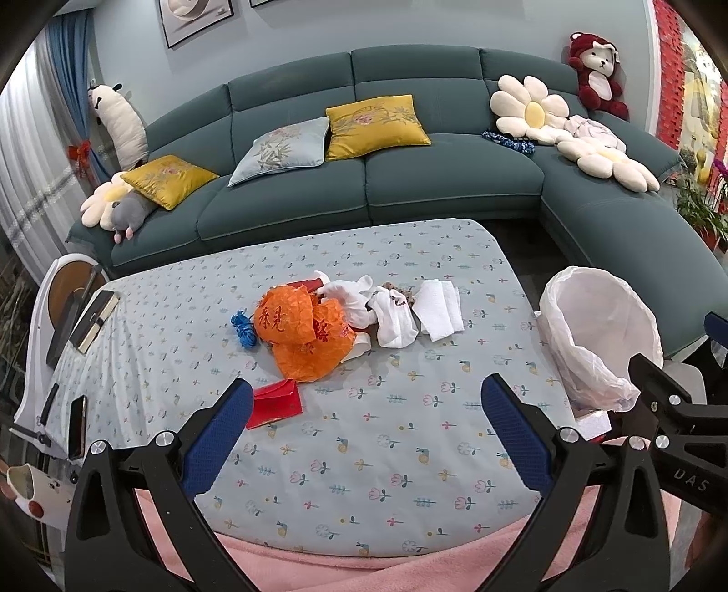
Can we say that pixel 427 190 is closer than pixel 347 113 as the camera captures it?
Yes

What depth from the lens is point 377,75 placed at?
112.4 cm

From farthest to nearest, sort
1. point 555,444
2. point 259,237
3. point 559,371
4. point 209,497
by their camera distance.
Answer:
point 259,237
point 559,371
point 209,497
point 555,444

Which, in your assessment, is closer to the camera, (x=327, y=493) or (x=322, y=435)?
(x=327, y=493)

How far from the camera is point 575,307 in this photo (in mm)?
442

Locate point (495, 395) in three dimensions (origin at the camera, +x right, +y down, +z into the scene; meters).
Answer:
(0.052, 0.039, 0.098)

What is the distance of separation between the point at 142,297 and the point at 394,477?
72.9 centimetres

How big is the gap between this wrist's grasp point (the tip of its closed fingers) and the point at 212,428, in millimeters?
75

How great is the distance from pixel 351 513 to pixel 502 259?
47.5cm

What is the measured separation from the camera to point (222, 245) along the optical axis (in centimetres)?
102.2

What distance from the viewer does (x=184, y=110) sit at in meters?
1.152

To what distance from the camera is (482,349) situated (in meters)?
0.365

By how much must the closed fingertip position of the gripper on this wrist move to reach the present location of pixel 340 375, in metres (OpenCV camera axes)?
(-0.033, 0.074, 0.242)

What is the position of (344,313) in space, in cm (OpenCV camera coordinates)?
(-2.7, 2.3, 36.6)

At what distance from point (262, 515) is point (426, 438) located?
22.4cm

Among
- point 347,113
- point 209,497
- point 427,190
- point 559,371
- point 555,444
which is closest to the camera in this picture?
point 555,444

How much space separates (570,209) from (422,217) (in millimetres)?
539

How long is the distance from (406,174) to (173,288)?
80.3cm

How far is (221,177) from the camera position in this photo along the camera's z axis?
127.6 centimetres

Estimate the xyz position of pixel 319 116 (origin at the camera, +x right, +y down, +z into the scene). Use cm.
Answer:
(-23.1, -89.8, 118.8)

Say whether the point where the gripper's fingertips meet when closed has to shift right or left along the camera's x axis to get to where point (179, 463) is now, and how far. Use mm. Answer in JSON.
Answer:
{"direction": "left", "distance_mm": 55}

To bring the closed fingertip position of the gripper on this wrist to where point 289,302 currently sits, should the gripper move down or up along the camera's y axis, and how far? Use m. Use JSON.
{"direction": "up", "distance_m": 0.026}

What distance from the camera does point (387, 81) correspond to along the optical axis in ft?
3.712

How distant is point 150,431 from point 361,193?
35.69 inches

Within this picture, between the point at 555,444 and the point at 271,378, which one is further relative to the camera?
the point at 271,378

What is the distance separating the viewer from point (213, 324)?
473 millimetres

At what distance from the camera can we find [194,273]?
0.597m
